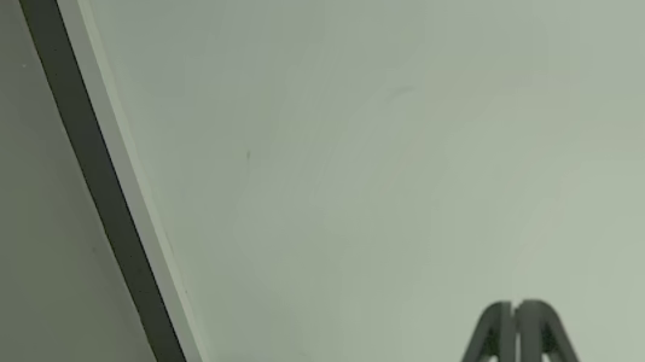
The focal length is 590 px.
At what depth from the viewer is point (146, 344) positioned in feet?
2.88

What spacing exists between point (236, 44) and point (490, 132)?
10.63 inches

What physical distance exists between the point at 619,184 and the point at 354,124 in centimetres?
29.4

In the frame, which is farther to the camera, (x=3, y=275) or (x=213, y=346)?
(x=213, y=346)

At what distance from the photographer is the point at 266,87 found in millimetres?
673

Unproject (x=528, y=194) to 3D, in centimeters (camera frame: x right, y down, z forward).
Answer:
(22.5, 1.1, 63.4)

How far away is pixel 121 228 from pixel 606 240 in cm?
58.0

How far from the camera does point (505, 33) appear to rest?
22.62 inches

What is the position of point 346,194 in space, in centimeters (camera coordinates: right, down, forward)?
(2.8, 1.6, 70.0)

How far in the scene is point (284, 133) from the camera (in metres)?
0.69

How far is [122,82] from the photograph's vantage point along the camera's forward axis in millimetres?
723

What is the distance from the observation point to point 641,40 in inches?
21.09

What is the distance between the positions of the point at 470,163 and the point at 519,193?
65 millimetres

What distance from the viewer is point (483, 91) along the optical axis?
1.978 ft

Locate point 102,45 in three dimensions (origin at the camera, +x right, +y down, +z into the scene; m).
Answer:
(-0.213, -0.134, 0.709)

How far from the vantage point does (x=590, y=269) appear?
0.65m

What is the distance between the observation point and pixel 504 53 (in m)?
0.58

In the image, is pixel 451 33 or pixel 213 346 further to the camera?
pixel 213 346

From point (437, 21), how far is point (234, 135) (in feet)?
0.84

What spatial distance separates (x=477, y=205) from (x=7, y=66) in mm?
489
